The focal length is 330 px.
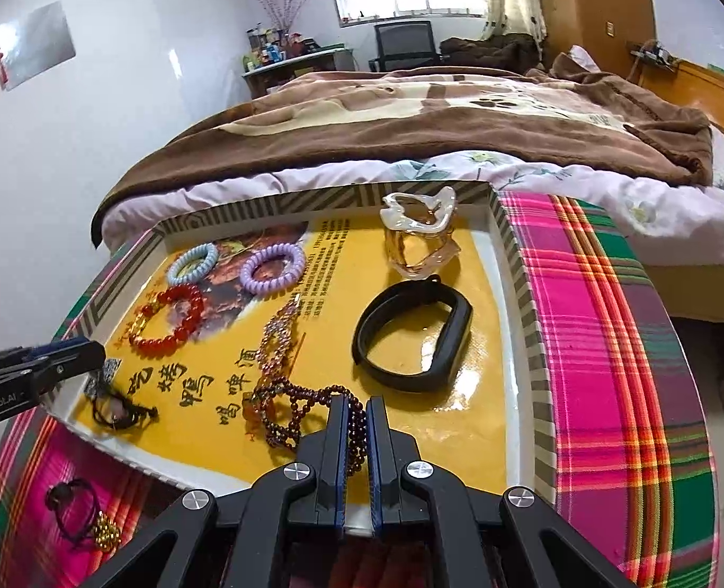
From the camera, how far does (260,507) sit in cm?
5.9

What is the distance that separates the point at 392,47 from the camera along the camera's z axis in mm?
1943

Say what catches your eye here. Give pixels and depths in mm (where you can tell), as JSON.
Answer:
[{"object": "pinkish crystal bracelet", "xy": [279, 337]}, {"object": "black wristband", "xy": [412, 335], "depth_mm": 175}, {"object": "dark garnet bead bracelet", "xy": [303, 412]}]

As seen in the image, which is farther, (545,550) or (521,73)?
(521,73)

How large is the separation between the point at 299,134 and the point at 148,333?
2.030 ft

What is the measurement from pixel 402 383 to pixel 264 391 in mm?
67

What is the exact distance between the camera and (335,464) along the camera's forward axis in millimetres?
78

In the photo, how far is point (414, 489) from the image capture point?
0.068 meters

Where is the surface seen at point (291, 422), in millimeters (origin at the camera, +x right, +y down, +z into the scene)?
(-33, 60, 142)

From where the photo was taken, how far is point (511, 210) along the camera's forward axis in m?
0.256

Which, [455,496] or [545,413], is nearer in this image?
[455,496]

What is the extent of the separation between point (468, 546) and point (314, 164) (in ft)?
1.892

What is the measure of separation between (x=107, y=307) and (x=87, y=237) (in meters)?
1.261

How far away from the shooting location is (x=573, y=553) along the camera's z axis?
40 mm

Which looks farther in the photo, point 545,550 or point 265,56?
point 265,56

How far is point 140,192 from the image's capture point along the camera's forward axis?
58.8 centimetres

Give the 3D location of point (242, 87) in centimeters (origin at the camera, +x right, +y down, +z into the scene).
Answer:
(-87.0, -157.7, 196.7)

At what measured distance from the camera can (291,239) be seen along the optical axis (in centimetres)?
27.0
